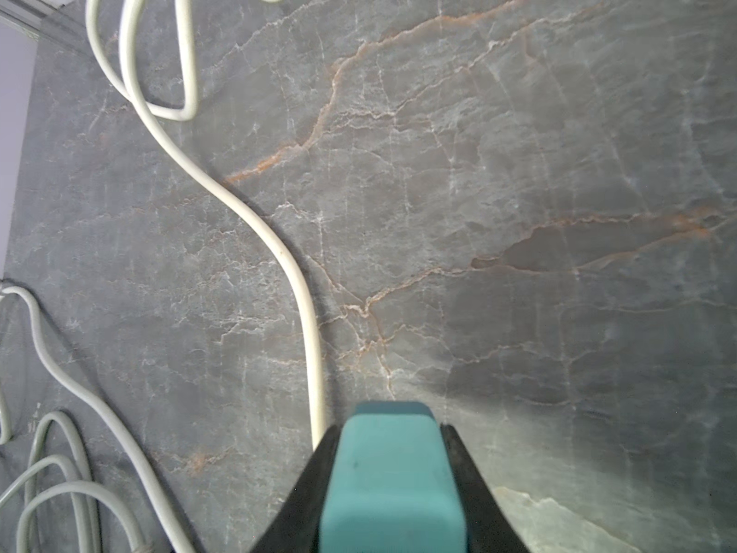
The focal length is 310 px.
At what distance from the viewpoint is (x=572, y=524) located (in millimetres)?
105

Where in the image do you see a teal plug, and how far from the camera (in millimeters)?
[389,478], 59 millimeters

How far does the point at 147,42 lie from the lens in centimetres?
27.6

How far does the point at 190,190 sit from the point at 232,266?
0.07 meters

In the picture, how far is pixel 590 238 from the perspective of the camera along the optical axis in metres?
0.11

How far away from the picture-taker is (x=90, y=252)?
303mm

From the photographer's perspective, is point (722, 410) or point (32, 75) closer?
point (722, 410)

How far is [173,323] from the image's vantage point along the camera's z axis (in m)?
0.23

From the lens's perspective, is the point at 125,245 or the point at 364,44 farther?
the point at 125,245

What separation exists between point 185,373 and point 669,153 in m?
0.27

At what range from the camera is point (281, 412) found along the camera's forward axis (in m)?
0.17

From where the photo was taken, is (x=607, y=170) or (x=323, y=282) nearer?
(x=607, y=170)

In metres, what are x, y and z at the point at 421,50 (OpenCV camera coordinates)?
(0.025, -0.101, 0.144)

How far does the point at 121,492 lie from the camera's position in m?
0.25

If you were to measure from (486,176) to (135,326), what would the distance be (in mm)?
275

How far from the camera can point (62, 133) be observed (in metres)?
0.36

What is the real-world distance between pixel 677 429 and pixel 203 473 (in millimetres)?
239

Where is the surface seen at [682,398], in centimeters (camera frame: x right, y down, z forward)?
(9.9, 3.6, 9.2)
